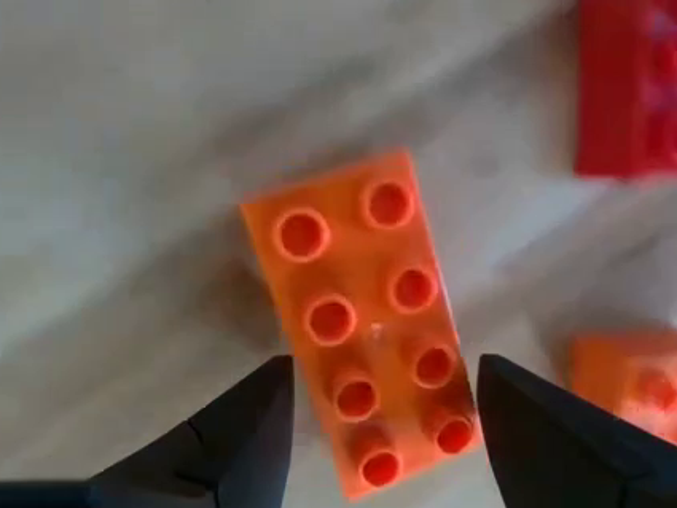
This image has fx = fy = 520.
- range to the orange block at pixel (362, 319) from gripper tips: 2 cm.
